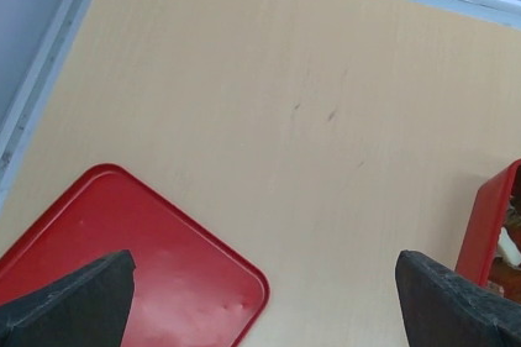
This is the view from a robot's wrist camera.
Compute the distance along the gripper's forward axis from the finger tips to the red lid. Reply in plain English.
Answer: In the gripper's forward direction, the gap from the tips to the red lid measures 10.7 centimeters.
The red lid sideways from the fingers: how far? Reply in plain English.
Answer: To line the gripper up with the red lid, it needs to move 6.2 centimeters to the left.
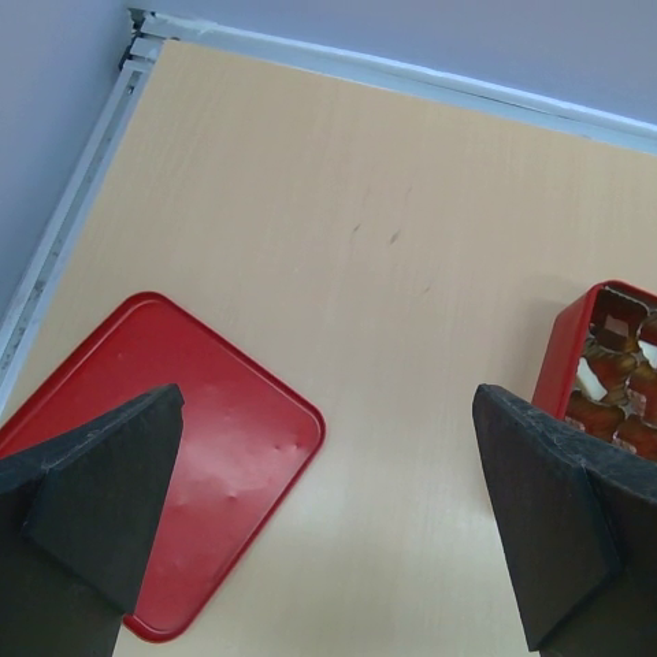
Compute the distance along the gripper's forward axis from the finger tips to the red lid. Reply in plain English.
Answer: In the gripper's forward direction, the gap from the tips to the red lid measures 10.8 centimeters.
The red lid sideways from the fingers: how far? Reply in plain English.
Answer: To line the gripper up with the red lid, it needs to move 6.4 centimeters to the left.
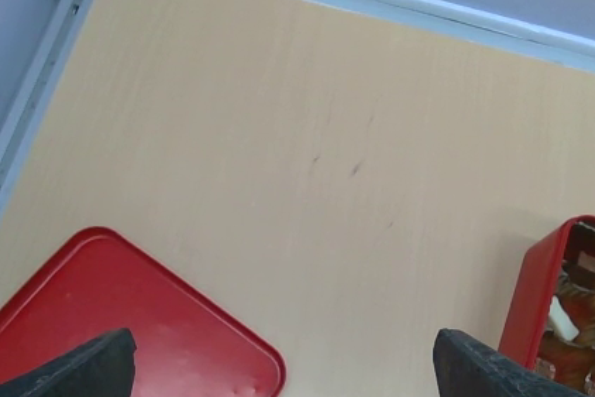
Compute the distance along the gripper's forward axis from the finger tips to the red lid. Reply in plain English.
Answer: In the gripper's forward direction, the gap from the tips to the red lid measures 10.7 centimeters.
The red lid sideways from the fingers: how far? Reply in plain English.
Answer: To line the gripper up with the red lid, it needs to move 6.1 centimeters to the left.
